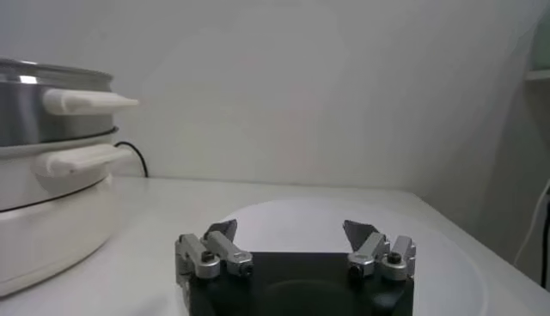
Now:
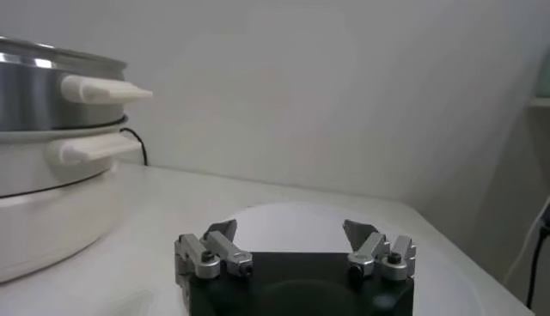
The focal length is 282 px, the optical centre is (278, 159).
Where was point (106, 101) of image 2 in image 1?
[88, 111]
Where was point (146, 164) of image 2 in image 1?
[147, 176]
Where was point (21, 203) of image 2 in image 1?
[13, 217]
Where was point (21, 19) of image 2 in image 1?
[16, 46]
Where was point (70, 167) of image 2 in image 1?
[61, 179]
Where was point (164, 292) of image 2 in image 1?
[162, 294]
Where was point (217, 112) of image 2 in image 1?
[212, 118]
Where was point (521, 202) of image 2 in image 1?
[528, 179]
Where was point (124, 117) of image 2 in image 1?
[114, 127]
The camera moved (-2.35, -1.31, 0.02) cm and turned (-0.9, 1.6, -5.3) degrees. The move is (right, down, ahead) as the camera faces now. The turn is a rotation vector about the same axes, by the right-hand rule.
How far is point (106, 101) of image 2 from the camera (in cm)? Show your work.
In image 1: (88, 111)
Lens distortion: small
With the camera's turn undone = (88, 111) rotated by (0.9, -1.6, 5.3) degrees = (81, 87)
Parallax in x = 81 - 106 = -25 px
Pixels from centre = 81 - 278 = -197 px
Depth = (focal length * move right - pixels from centre * move ahead) / parallax = (282 * (-2.35) - (-197) * 0.02) / (-25) = (-662.7 - (-3.94)) / (-25) = -658.76 / (-25) = 26.4 cm
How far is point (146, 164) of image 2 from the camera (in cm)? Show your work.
In image 1: (147, 176)
Lens distortion: small
With the camera's turn undone = (147, 176) rotated by (0.9, -1.6, 5.3) degrees = (137, 159)
Parallax in x = 137 - 146 = -9 px, too small to triangulate
Estimated depth ≈ 66.8 cm
